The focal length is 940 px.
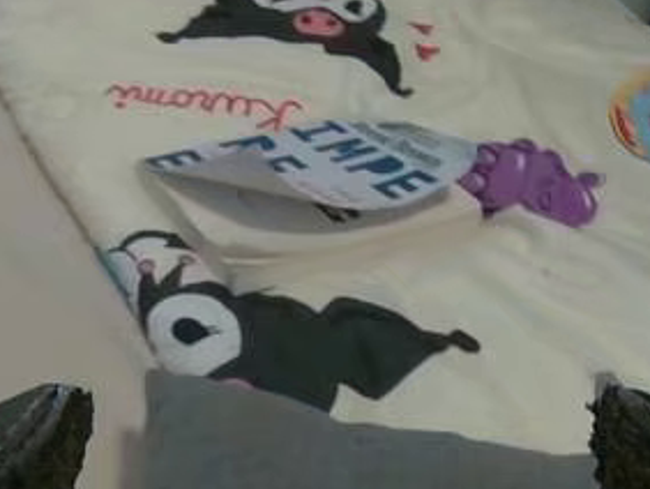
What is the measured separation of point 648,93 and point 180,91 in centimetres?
41.3

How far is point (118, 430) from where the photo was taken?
0.51m

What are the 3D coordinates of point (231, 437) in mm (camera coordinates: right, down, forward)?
(-41, 83, 405)

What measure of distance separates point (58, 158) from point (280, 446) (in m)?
0.36

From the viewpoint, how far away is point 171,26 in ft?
2.66

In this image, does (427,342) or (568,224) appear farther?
(568,224)

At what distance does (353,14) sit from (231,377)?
457 mm

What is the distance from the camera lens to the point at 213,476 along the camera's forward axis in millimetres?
391

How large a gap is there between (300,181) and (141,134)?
12.9 cm

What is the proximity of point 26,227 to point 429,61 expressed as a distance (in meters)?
0.39

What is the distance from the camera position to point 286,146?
0.69 metres

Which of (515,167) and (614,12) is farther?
(614,12)

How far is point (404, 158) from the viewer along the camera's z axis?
69.7cm

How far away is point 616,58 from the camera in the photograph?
0.90m

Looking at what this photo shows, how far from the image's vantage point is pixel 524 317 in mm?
587

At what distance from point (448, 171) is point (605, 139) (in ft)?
0.56

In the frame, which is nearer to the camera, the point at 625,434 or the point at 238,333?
the point at 625,434

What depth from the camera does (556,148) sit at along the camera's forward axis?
29.94 inches

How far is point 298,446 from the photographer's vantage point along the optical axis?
0.39 meters

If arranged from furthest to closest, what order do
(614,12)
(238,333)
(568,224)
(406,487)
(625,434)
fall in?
(614,12) → (568,224) → (238,333) → (406,487) → (625,434)

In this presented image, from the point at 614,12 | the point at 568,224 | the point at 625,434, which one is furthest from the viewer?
the point at 614,12

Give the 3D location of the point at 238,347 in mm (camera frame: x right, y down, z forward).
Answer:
(-50, 59, 533)

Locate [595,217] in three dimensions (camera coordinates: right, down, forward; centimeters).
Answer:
(18.8, -1.8, 69.1)
